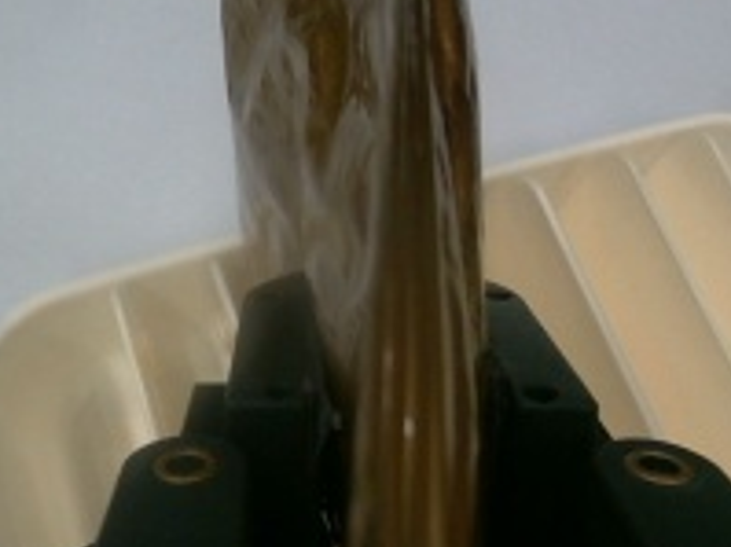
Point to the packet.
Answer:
(369, 200)

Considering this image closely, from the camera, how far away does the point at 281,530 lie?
0.248 feet

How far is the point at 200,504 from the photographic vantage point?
66mm

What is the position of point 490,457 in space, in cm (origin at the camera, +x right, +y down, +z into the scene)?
(1.2, 1.8, 7.8)

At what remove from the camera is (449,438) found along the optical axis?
72mm

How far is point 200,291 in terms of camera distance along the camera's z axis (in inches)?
7.49

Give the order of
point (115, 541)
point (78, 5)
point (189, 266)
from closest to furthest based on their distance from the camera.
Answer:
1. point (115, 541)
2. point (189, 266)
3. point (78, 5)

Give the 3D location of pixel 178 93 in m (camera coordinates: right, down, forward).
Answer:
(-0.063, -0.061, 0.267)

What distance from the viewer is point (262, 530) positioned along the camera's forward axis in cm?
7.5

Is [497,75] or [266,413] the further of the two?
[497,75]

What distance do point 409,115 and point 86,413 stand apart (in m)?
0.163

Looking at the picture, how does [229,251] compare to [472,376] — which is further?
[229,251]

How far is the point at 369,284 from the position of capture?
73 millimetres

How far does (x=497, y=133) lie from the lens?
28.0 cm

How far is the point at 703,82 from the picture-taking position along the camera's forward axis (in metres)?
0.304

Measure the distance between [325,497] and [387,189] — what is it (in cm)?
3.2

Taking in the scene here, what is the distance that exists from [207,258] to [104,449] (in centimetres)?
6.0
